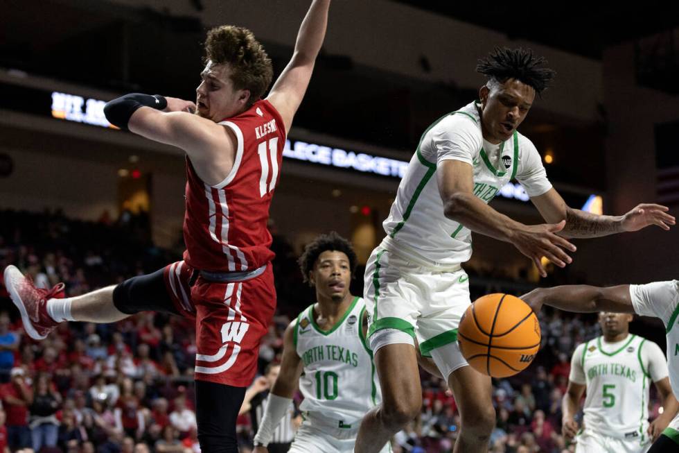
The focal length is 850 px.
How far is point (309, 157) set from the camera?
19.4 metres

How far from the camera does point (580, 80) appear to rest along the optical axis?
2438 cm

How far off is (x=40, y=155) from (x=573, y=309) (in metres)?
17.5

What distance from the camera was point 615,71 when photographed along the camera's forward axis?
24906 mm

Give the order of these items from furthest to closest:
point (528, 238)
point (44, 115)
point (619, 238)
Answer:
point (619, 238) → point (44, 115) → point (528, 238)

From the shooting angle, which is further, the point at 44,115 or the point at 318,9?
the point at 44,115

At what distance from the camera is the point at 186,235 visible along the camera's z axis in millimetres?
3879

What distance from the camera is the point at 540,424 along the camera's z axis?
1274 centimetres

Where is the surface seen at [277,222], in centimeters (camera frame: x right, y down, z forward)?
(-167, -11, 2291)

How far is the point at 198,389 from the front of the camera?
11.9ft

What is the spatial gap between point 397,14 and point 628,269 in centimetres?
769

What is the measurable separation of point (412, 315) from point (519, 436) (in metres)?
9.03

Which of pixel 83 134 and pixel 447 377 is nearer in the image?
pixel 447 377

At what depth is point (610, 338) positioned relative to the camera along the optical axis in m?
8.00

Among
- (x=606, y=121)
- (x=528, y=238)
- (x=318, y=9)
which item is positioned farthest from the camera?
(x=606, y=121)

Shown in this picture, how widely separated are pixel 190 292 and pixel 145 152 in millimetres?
15848

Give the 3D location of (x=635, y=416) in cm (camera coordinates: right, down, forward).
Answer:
(271, 173, 777)

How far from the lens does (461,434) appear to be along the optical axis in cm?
442

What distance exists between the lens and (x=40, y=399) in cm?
947

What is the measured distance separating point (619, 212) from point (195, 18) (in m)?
14.3

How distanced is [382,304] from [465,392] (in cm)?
63

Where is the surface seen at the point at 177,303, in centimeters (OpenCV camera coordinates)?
(-79, 37, 412)

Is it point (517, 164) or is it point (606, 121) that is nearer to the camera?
point (517, 164)
